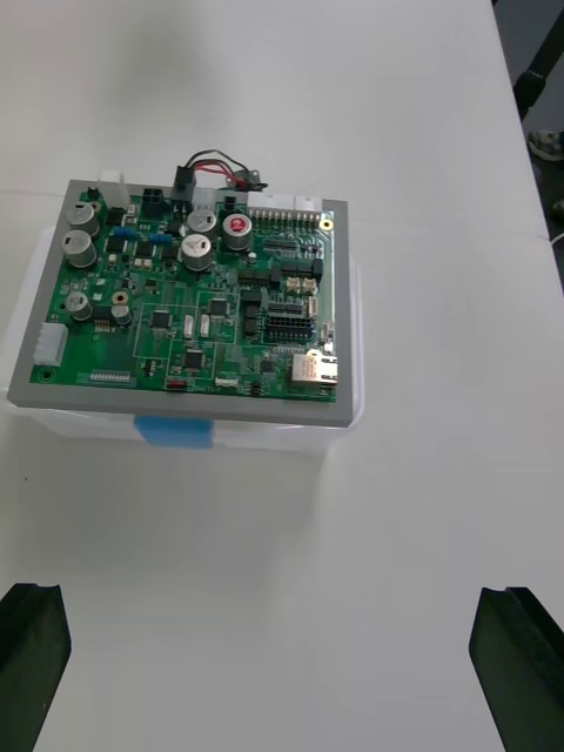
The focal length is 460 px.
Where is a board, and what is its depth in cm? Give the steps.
Location: (279, 286)
Edge pixels: (55, 283), (332, 302)
Apparent size = sqrt((332 - 55)^2 + (302 - 283)^2) = 278 px
Physical size ≈ 16.9 cm
Depth = focal length * physical size / apparent size = 460 * 16.9 / 278 = 28.0 cm
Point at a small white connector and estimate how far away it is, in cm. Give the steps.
Location: (52, 343)
Edge pixels: (46, 364), (55, 323)
Apparent size = sqrt((55 - 46)^2 + (364 - 323)^2) = 42 px
Physical size ≈ 2.4 cm
Depth = focal length * physical size / apparent size = 460 * 2.4 / 42 = 26.3 cm
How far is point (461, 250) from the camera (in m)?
0.487
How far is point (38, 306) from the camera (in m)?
0.272
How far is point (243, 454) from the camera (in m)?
0.391
